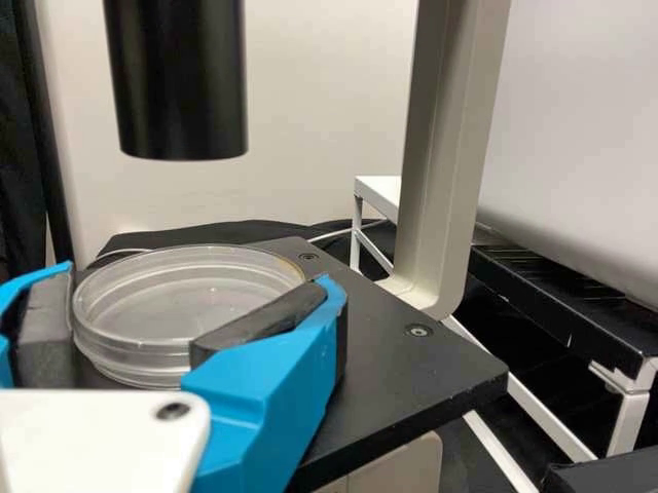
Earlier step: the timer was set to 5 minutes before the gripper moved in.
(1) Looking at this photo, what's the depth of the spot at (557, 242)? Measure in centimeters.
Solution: about 31.5 centimetres
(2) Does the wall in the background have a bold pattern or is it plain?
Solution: It's plain
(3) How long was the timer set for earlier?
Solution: The timer was set for 5 minutes.
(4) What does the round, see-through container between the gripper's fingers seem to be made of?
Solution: It seems to be made of clear plastic.
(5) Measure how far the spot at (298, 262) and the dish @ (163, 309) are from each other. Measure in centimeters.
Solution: about 10.3 centimetres
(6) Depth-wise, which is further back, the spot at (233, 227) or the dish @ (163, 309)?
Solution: the spot at (233, 227)
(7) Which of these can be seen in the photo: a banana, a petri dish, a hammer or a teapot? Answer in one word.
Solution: Dish
